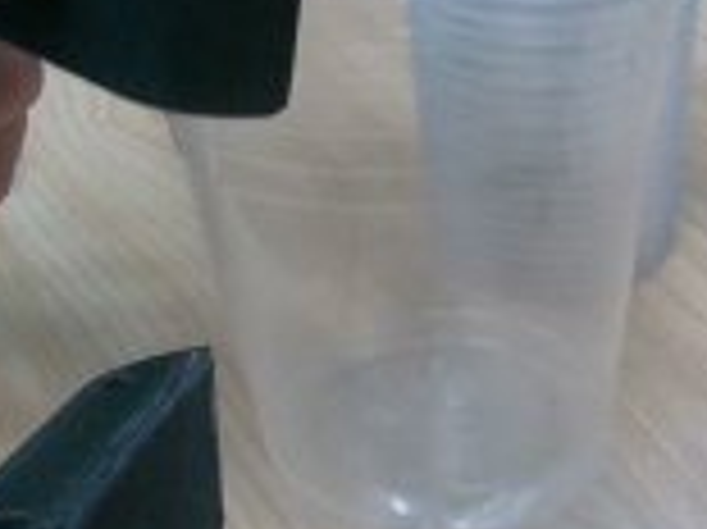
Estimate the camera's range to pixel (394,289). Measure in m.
around 0.177 m
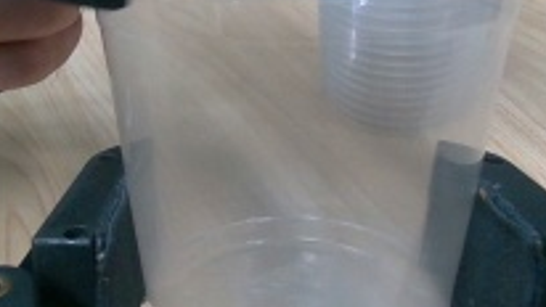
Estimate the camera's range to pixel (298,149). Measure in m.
around 0.070 m
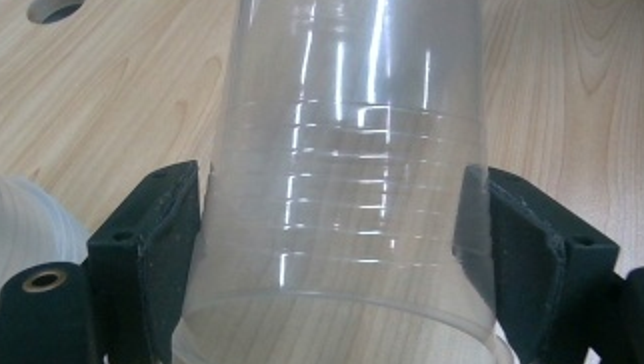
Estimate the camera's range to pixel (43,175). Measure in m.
around 0.245 m
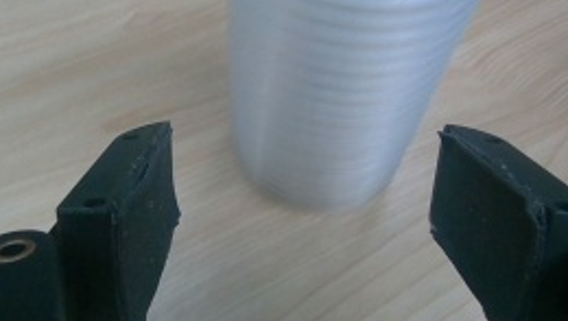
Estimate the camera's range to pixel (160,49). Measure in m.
around 0.224 m
